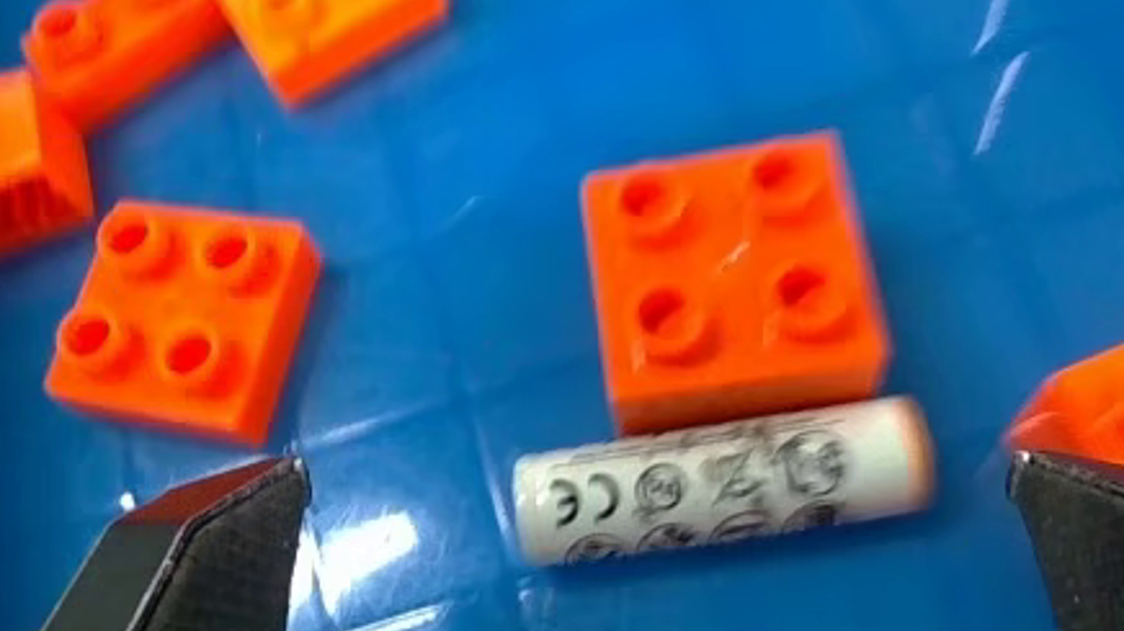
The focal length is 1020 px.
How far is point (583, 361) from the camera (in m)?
0.141
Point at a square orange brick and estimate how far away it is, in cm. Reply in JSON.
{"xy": [736, 274], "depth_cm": 12.7}
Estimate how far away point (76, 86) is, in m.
0.165
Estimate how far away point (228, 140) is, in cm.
16.6
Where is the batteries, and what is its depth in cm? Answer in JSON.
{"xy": [720, 485], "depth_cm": 12.1}
